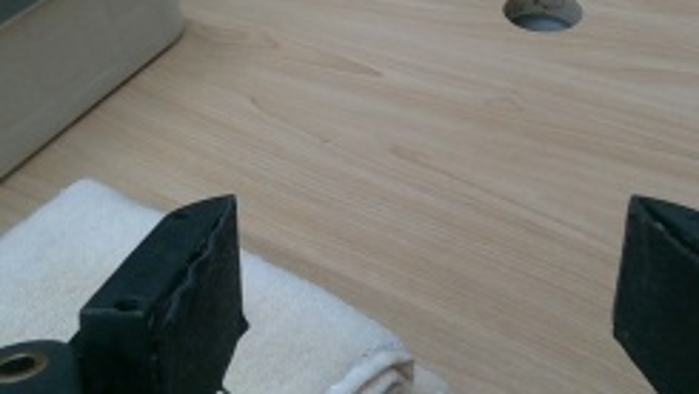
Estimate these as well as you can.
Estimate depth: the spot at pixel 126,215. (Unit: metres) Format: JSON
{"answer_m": 0.218}
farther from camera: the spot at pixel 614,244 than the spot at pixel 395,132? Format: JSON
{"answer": false}
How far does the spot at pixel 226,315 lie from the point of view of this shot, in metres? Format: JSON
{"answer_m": 0.093}
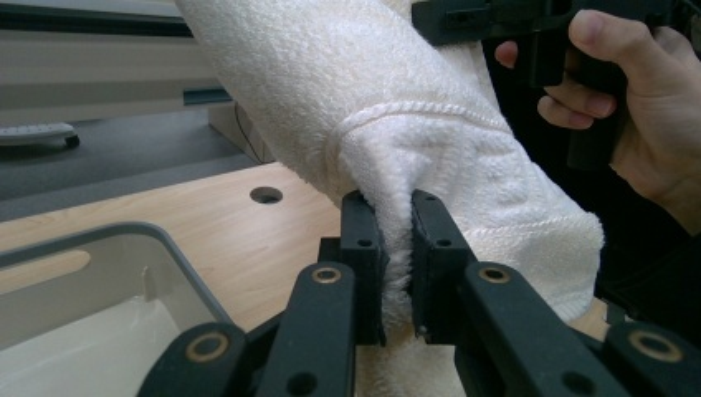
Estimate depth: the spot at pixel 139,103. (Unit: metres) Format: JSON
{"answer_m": 1.336}
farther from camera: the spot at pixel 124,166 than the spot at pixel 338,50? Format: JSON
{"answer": true}
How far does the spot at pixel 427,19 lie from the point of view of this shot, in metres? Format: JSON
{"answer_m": 0.199}
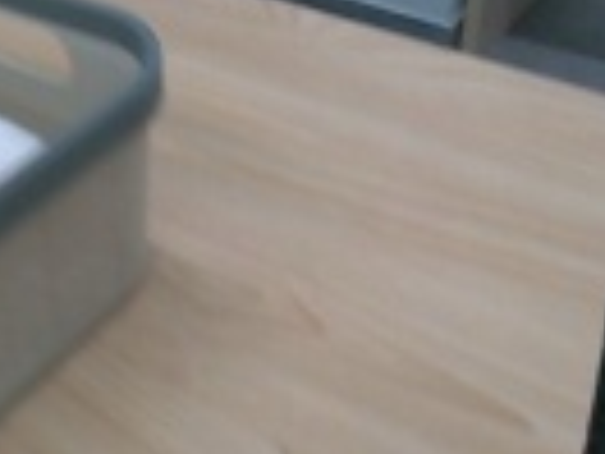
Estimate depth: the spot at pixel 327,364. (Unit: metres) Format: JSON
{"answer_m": 0.326}
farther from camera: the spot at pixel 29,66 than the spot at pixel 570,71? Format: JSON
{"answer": false}
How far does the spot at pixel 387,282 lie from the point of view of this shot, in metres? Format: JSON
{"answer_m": 0.357}
